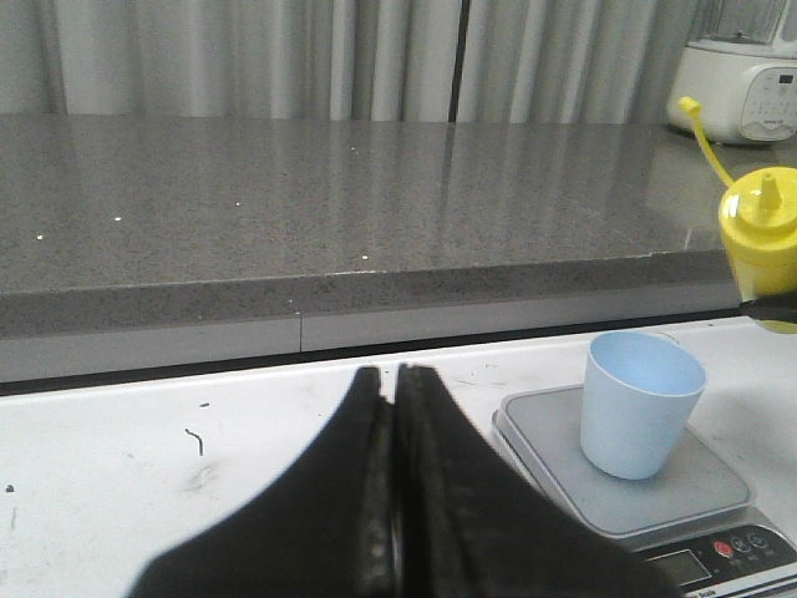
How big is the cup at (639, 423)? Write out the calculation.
Actual size ≈ 10.1 cm
Edge pixels: (632, 478), (651, 333)
Size in pixels = √((651 − 632)² + (478 − 333)²) = 146 px
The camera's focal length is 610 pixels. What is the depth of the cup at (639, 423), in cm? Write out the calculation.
Distance from the camera = focal length × actual size / size in pixels = 610 × 10.1 / 146 = 42.2 cm
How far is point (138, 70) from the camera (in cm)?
107.7
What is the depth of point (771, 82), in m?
1.12
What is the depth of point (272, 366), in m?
0.59
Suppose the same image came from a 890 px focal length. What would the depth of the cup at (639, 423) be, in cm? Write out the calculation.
Distance from the camera = focal length × actual size / size in pixels = 890 × 10.1 / 146 = 61.6 cm
